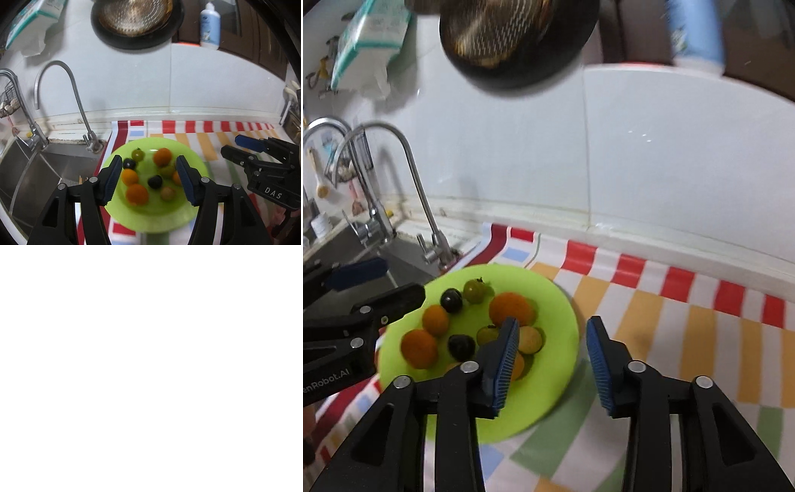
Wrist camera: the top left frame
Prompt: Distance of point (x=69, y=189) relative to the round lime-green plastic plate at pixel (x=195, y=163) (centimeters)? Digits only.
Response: 23.4

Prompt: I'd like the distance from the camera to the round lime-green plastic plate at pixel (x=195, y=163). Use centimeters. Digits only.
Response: 22.8

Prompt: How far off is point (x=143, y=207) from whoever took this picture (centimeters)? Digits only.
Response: 17.2

